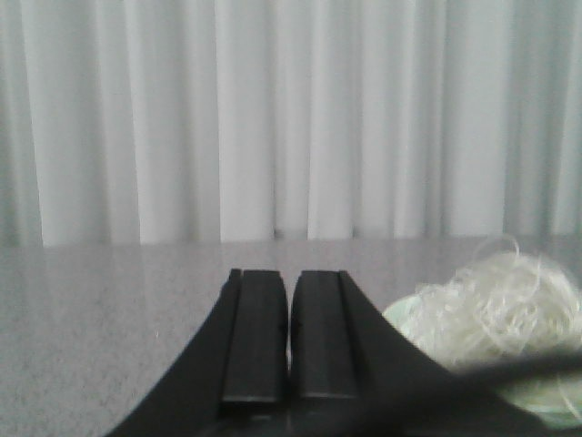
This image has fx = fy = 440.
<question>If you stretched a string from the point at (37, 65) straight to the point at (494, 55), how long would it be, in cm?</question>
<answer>71.0 cm</answer>
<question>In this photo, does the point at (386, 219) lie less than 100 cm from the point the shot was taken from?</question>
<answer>Yes</answer>
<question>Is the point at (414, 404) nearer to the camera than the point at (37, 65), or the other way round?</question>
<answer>The point at (414, 404)</answer>
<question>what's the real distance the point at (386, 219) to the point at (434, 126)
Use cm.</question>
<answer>17.6 cm</answer>
